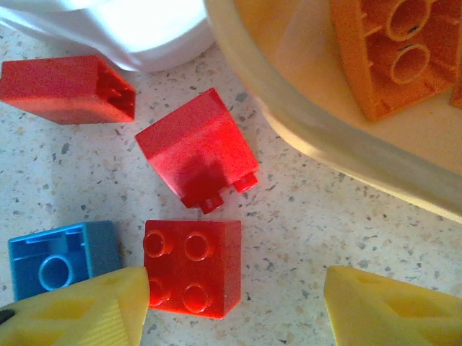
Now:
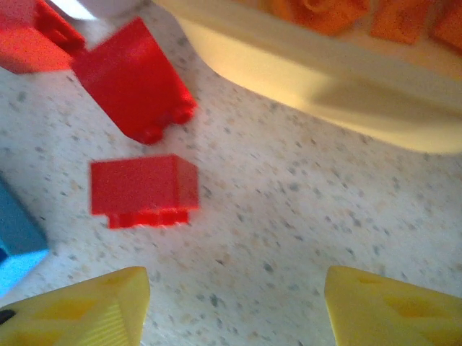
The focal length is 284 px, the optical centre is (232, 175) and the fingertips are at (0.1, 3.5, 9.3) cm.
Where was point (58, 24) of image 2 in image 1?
[113, 81]
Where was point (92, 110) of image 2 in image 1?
[142, 168]
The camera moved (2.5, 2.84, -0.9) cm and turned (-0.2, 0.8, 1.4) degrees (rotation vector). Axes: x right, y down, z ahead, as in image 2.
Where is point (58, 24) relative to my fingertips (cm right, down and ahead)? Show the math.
Same point in image 1: (113, 81)
Lens distortion: small
Corrected for the turn = (113, 81) rotated by (0.2, -0.8, -1.4) degrees = (106, 82)
Parallax in y = 82 - 24 = 58 px
Pixels from centre = 82 - 175 = -93 px
Depth = (focal length × move down - pixels from centre × move ahead) / parallax = (284 × 2.84 - (-93) × (-0.9)) / 58 = (806.56 - 83.7) / 58 = 722.86 / 58 = 12.5 cm
Right of the camera ≈ -7.8 cm
Down from the camera ≈ -6.8 cm
From the fingertips = (right, down, depth) - fingertips = (-7.8, -6.8, 12.5) - (0.1, 3.5, 9.3) = (-7.9, -10.3, 3.2) cm
Would closing now pinch that exact spot? no
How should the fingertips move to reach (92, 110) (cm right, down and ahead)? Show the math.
Same point in image 1: (142, 168)
Lens distortion: small
Corrected for the turn = (142, 168) rotated by (0.2, -0.8, -1.4) degrees = (137, 169)
Parallax in y = 169 - 110 = 59 px
Pixels from centre = 169 - 175 = -6 px
Depth = (focal length × move down - pixels from centre × move ahead) / parallax = (284 × 2.84 - (-6) × (-0.9)) / 59 = (806.56 - 5.4) / 59 = 801.16 / 59 = 13.6 cm
Right of the camera = (x - centre x) × depth / focal length = (92 - 232) × 13.6 / 284 = -6.7 cm
Down from the camera = (y - centre y) × depth / focal length = (110 - 175) × 13.6 / 284 = -3.1 cm
From the fingertips = (right, down, depth) - fingertips = (-6.7, -3.1, 13.6) - (0.1, 3.5, 9.3) = (-6.8, -6.6, 4.3) cm
Would closing now pinch that exact spot? no
